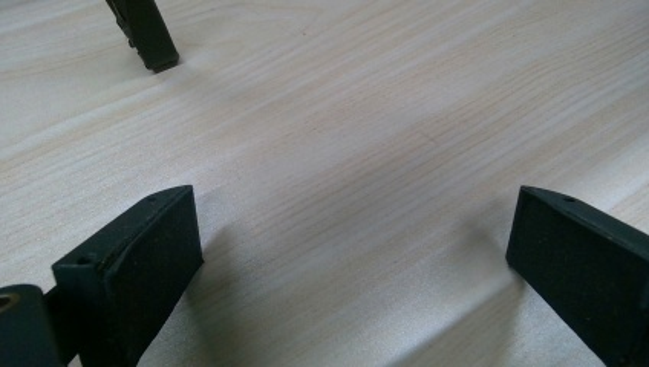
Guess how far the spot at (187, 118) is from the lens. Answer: Its depth is about 12.3 centimeters.
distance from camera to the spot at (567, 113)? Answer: 12.3 centimeters from the camera.
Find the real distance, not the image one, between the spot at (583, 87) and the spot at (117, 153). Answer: The distance is about 17.7 centimeters.
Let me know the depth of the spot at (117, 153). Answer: Close to 11.7 centimeters.
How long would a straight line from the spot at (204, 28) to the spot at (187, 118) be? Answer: Approximately 4.8 centimeters.
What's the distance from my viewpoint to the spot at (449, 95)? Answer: The spot at (449, 95) sits about 12.8 centimeters away.
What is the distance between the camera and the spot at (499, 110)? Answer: That's 12.4 centimeters.
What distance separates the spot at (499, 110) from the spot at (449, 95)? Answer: Somewhere around 1.9 centimeters.
